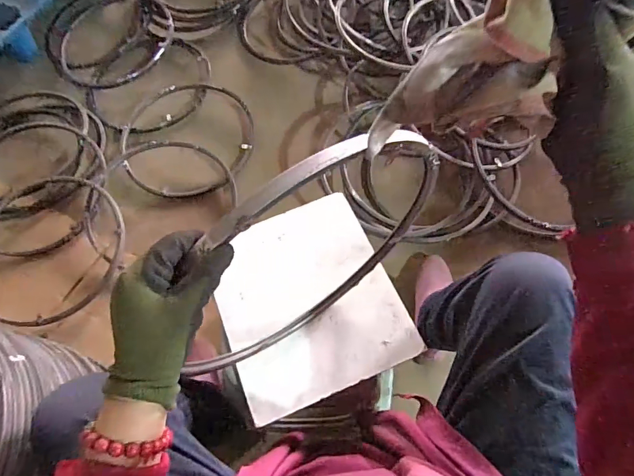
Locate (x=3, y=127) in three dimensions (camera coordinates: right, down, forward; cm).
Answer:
(-99.2, -35.0, 130.8)

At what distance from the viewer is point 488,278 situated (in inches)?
19.88

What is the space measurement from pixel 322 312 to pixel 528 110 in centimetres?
48.0

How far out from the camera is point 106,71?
4.495ft

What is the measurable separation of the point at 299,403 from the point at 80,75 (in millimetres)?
1332

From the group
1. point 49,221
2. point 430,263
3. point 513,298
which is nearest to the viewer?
point 513,298

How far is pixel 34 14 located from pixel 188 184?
35.32 inches

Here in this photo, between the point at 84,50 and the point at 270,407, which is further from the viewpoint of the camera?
the point at 84,50

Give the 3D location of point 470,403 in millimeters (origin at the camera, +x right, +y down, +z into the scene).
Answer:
(178, 191, 470)

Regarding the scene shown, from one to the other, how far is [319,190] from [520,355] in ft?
2.468

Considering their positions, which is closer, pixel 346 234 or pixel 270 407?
pixel 270 407

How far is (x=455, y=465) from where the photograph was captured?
0.443m

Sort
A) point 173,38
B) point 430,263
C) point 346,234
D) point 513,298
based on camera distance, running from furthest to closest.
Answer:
point 173,38, point 430,263, point 346,234, point 513,298

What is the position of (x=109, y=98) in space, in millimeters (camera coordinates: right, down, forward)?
(-664, -446, 1318)

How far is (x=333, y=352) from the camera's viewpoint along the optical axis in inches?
25.46

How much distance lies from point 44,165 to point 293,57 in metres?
0.874

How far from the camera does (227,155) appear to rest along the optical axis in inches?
46.58

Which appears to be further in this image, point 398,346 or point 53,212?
point 53,212

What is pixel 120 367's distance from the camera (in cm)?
29.8

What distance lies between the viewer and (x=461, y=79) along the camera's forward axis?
0.943 ft

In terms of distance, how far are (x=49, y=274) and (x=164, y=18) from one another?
3.070 ft

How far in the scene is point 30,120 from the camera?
134.1 cm

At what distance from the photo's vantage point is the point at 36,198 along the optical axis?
1180mm
